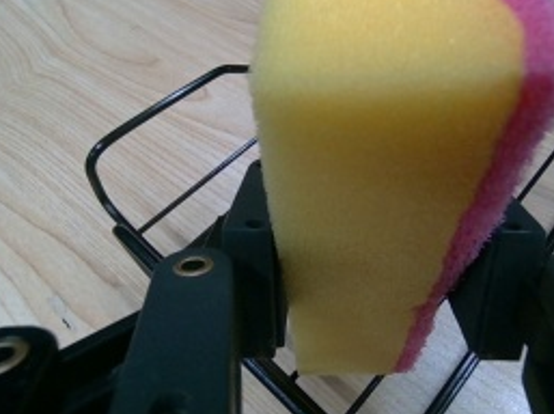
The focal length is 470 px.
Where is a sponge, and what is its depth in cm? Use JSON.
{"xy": [412, 61], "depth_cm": 3.4}
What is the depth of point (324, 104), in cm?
3.7
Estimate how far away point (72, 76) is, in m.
0.255
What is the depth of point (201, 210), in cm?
20.3
